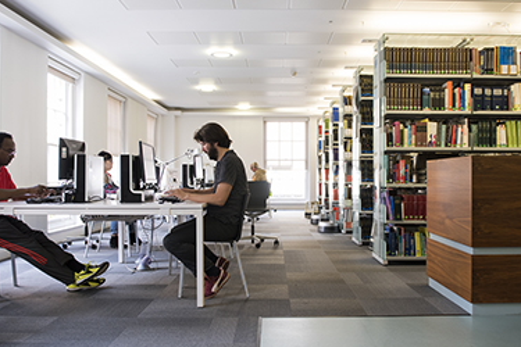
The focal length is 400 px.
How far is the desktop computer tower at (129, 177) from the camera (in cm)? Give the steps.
Edges: (130, 154), (131, 203)
Real span ≈ 37.5 cm
Apparent span = √((131 - 130)² + (203 - 154)²) = 49 px
Distance from the camera = focal length · real span / apparent span = 400 · 37.5 / 49 = 306.1 cm
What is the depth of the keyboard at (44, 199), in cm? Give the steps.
Edges: (26, 199), (61, 198)
Real span ≈ 26.9 cm
Apparent span = √((61 - 26)² + (199 - 198)²) = 35 px
Distance from the camera = focal length · real span / apparent span = 400 · 26.9 / 35 = 307.4 cm
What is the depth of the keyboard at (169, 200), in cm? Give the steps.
Edges: (158, 200), (182, 201)
Real span ≈ 18.4 cm
Apparent span = √((182 - 158)² + (201 - 200)²) = 24 px
Distance from the camera = focal length · real span / apparent span = 400 · 18.4 / 24 = 306.7 cm
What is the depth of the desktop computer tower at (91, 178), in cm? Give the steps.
Edges: (89, 154), (88, 202)
Real span ≈ 36.9 cm
Apparent span = √((89 - 88)² + (202 - 154)²) = 48 px
Distance from the camera = focal length · real span / apparent span = 400 · 36.9 / 48 = 307.5 cm
